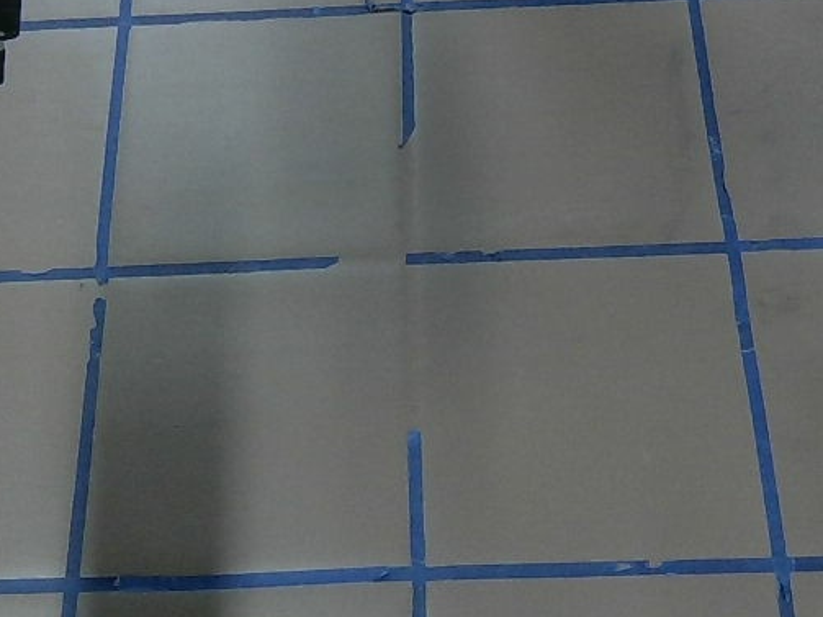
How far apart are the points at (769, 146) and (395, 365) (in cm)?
34.7
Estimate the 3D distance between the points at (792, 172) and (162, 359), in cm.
51.0
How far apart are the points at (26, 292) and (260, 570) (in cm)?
29.2
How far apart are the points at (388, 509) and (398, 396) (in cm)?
8.3
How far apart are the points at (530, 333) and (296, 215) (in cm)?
20.7
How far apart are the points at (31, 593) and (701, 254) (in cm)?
54.7
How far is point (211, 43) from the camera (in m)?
0.982
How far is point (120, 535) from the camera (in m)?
0.805
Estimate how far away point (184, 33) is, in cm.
98.4
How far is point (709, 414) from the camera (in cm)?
82.4
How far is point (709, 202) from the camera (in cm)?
89.2
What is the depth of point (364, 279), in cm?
87.8
